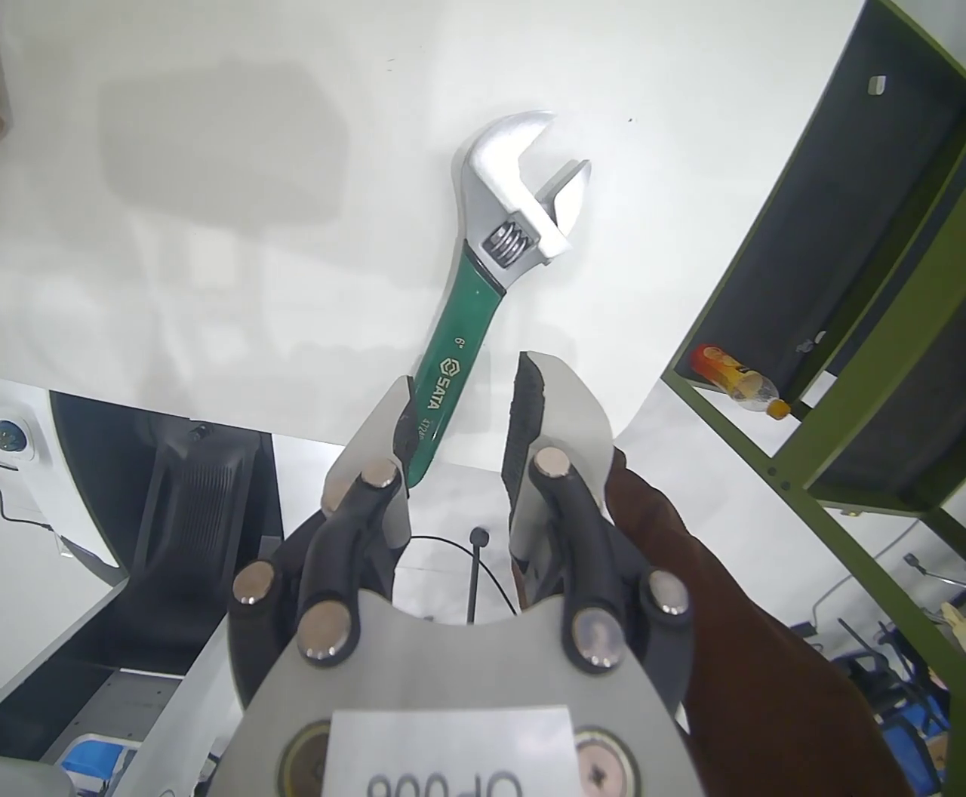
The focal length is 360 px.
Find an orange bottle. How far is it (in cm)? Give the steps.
Location: (740, 380)
Edges: (692, 352), (788, 413)
Size in pixels = √((788 - 692)² + (413 - 352)²) = 114 px
True size ≈ 20.1 cm
Distance from the camera = focal length × true size / size in pixels = 360 × 20.1 / 114 = 63.5 cm
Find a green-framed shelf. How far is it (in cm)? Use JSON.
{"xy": [852, 392], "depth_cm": 39.5}
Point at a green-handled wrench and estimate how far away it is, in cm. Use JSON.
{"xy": [484, 288], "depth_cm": 12.2}
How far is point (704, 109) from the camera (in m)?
0.104
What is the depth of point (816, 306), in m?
0.693
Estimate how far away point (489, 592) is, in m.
1.322
